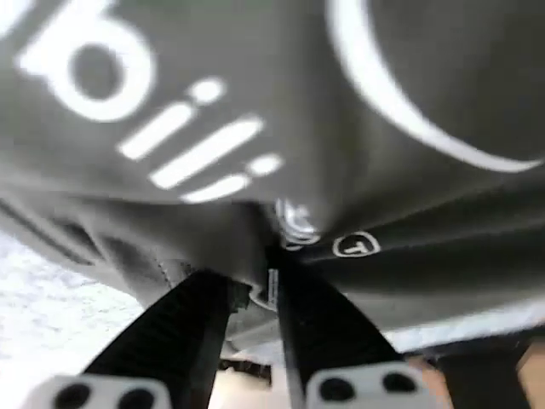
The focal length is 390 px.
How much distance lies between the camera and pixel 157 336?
0.09 m

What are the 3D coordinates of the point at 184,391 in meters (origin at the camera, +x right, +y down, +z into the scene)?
(-0.015, 0.038, 0.077)

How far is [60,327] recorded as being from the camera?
186mm

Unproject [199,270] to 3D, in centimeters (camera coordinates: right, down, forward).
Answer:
(-1.9, 2.2, 11.9)

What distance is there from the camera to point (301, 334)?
0.297 ft

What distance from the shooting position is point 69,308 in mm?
167

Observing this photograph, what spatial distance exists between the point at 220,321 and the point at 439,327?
0.12 metres

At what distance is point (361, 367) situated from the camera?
0.08 m

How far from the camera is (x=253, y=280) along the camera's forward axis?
0.12 metres

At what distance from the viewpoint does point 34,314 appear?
0.17m

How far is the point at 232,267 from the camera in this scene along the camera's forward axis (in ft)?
0.39

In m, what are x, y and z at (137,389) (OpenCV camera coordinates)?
(-0.023, 0.035, 0.072)

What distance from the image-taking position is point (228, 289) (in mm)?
119

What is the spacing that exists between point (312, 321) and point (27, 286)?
11.5 cm
